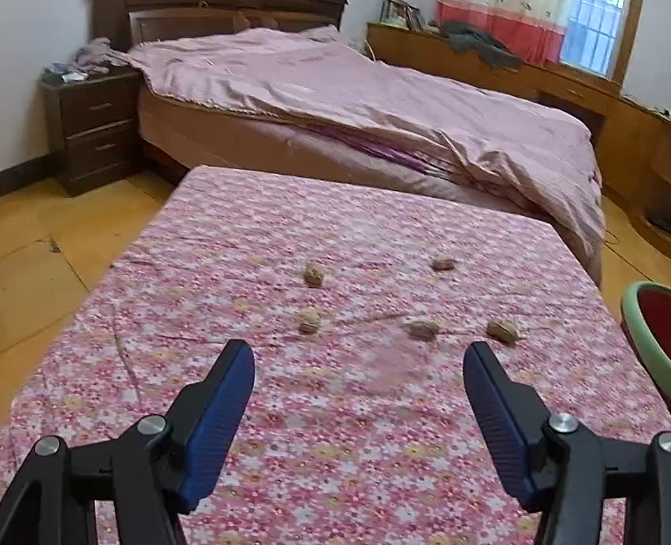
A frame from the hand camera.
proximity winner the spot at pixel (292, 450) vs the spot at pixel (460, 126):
spot at pixel (292, 450)
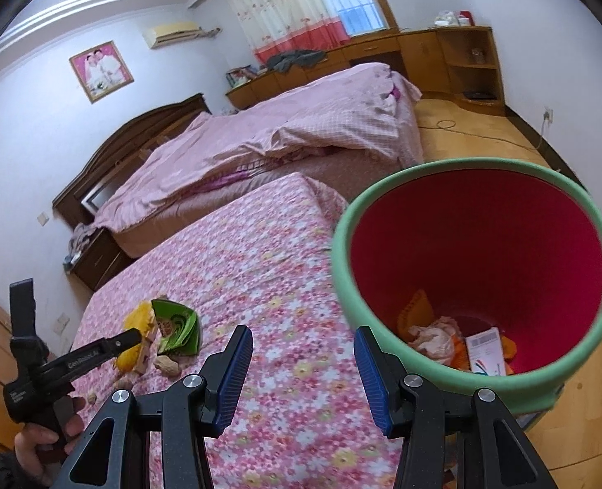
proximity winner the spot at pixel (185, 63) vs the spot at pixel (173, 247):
spot at pixel (173, 247)
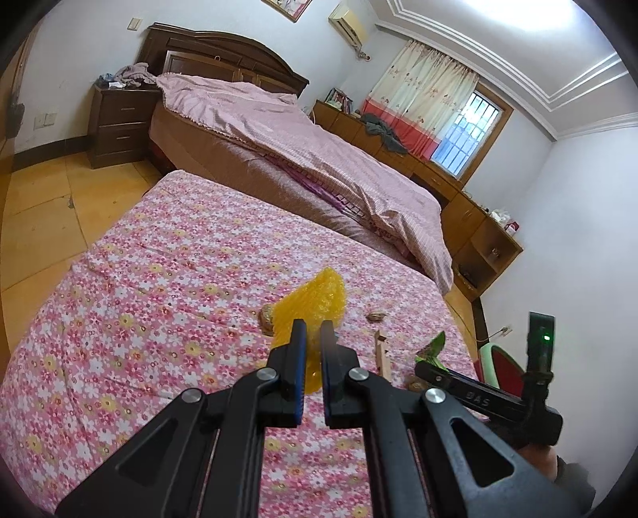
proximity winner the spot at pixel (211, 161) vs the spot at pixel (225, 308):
spot at pixel (225, 308)
